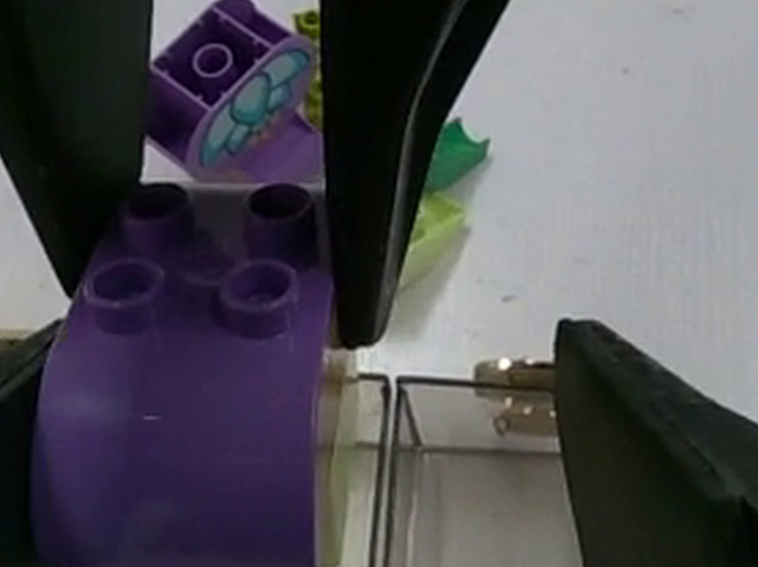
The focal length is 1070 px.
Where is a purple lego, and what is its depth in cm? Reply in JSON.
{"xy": [179, 464], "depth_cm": 11.3}
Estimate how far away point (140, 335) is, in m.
0.121
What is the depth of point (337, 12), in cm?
10.3
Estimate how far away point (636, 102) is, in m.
0.398
